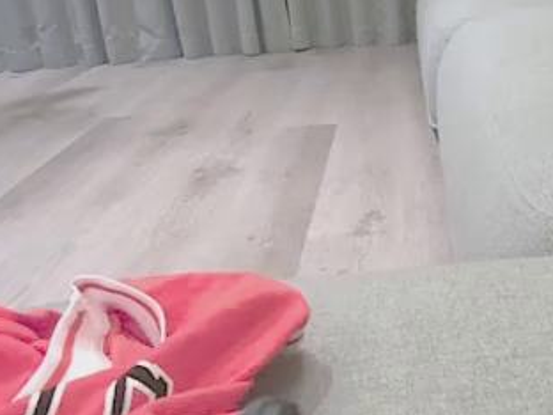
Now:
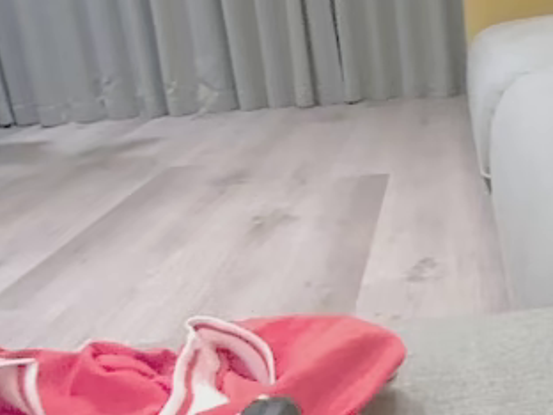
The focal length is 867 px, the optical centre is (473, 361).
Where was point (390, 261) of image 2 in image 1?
[336, 214]
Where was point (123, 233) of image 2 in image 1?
[59, 187]
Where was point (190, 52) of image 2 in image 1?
out of view
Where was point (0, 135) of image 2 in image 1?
out of view
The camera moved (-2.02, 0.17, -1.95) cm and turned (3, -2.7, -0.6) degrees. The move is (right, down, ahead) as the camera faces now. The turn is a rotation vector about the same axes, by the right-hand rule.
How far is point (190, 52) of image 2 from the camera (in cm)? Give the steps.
Same point in image 1: out of view, so can't triangulate
Depth by eye ~ 359.0 cm
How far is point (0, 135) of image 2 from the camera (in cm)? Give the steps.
Same point in image 1: out of view, so can't triangulate
Depth by eye ~ 351.0 cm
